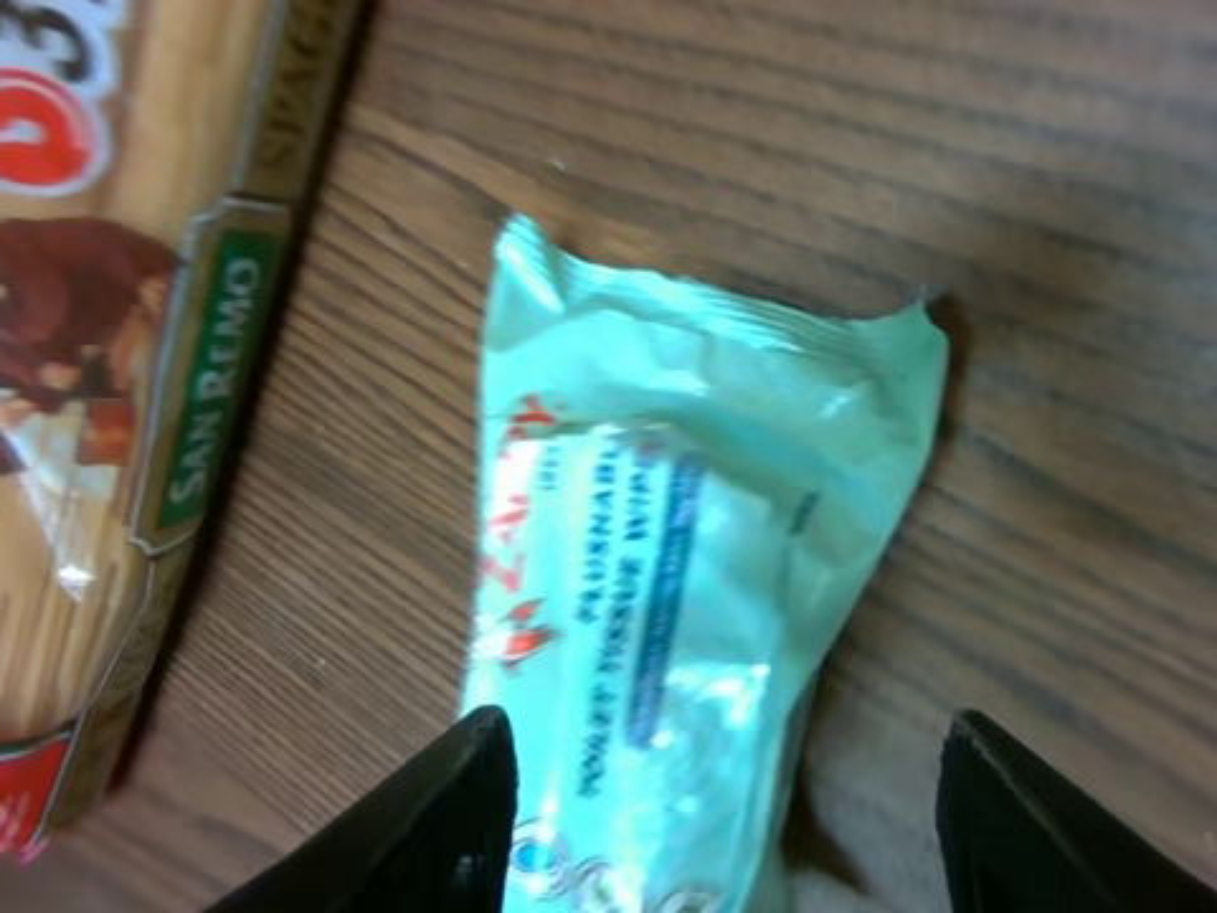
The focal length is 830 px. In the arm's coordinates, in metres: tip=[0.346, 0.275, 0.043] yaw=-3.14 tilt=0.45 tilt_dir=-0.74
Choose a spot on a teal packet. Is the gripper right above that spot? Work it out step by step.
Teal packet: pixel (711, 419)
Where the gripper would land: (795, 655)
Gap right in the image ≈ -0.015 m
Gap up in the image ≈ 0.036 m
Image right, in the arm's axes = (cos(yaw), sin(yaw)) = (cos(-3.14), sin(-3.14)) = (-1.000, -0.002)
Image up, in the arm's axes = (-sin(yaw), cos(yaw)) = (0.002, -1.000)
Move = gap right × image right + gap up × image up = -0.015 × (-1.000, -0.002) + 0.036 × (0.002, -1.000) = (0.015, -0.036) m
Target = tip + move = (0.346, 0.275) + (0.015, -0.036) = (0.361, 0.239) m
Length of the move = √(0.015² + (-0.036)²) = 0.039 m
Lined up (within 0.02 m)? 0.039 ≥ 0.02, so no
